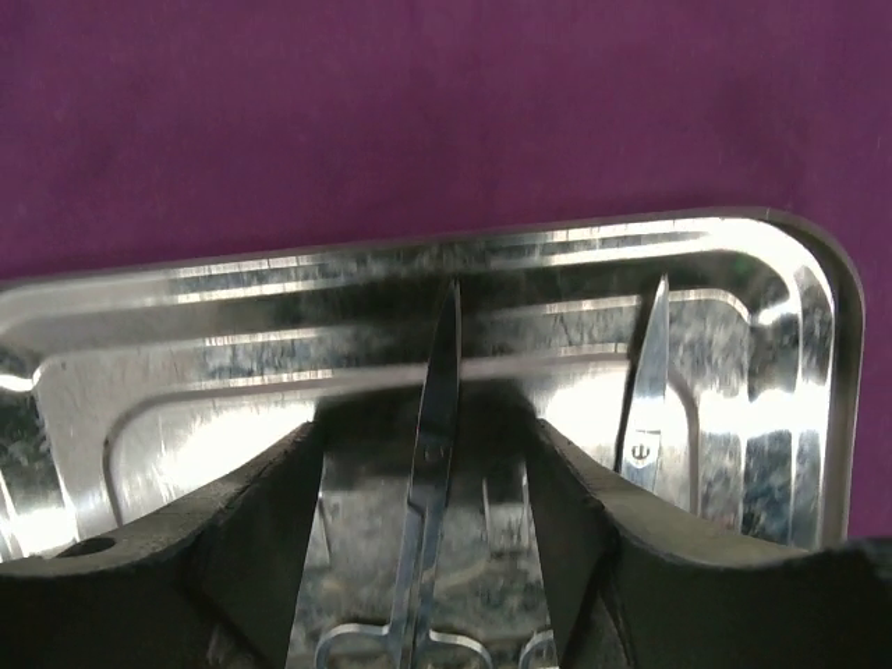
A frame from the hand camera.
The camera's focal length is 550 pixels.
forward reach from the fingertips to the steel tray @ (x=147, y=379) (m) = 0.009
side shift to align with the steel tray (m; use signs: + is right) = -0.075
